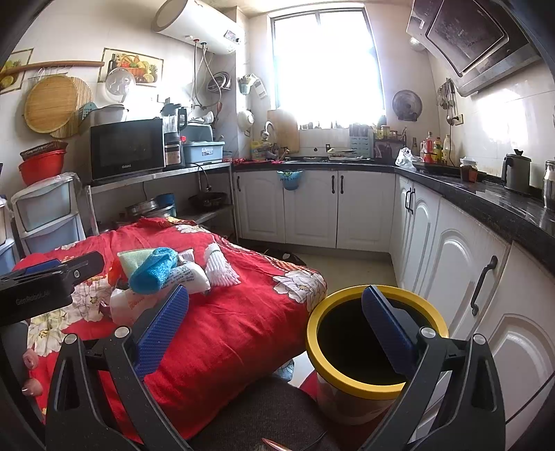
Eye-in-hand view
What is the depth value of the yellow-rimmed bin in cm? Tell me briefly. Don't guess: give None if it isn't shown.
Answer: The yellow-rimmed bin lies at roughly 45.4 cm from the camera.
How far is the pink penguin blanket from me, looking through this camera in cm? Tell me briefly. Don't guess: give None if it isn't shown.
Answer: None
